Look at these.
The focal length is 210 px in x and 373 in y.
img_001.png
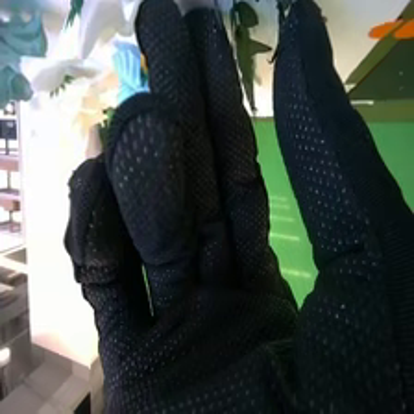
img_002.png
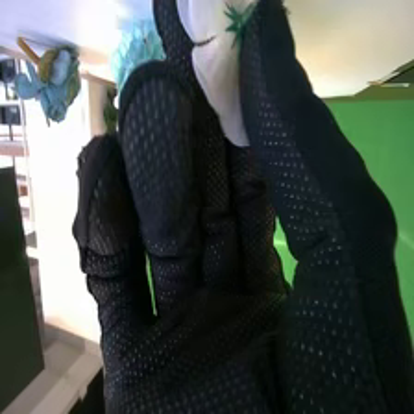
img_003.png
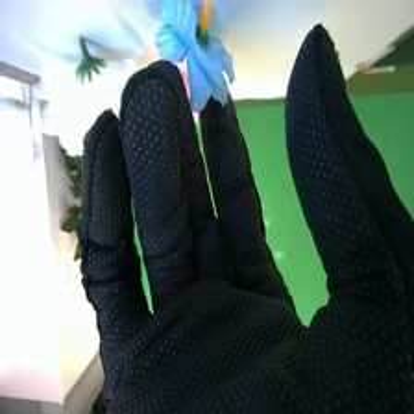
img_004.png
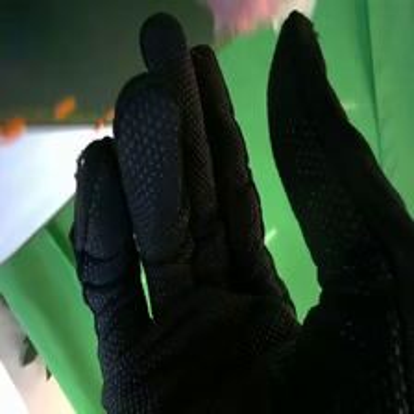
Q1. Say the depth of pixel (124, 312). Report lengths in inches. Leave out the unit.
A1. 3.5

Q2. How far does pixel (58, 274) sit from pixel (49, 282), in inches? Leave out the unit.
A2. 1.4

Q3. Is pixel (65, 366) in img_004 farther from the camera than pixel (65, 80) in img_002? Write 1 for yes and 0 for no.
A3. 1

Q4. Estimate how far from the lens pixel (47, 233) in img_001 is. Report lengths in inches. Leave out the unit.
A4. 103.3

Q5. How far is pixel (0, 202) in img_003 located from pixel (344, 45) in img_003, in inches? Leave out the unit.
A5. 121.2

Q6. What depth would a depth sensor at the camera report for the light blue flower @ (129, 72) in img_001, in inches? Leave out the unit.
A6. 5.4

